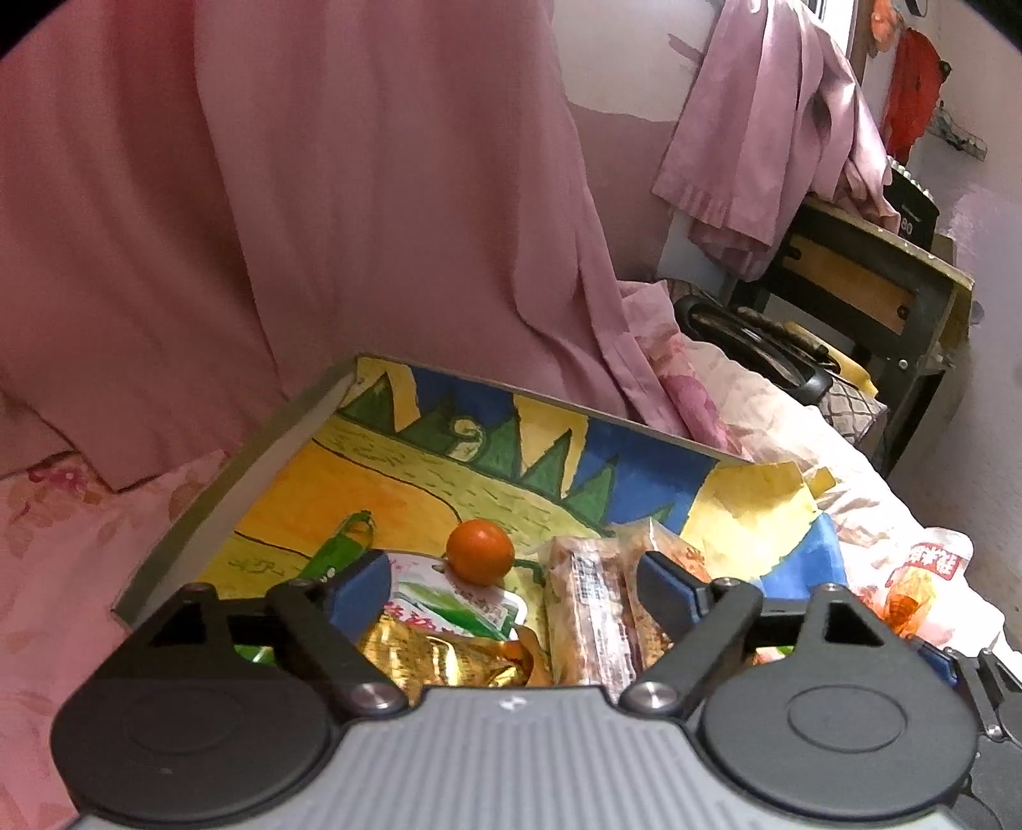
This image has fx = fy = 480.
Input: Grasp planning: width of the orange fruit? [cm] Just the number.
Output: 3
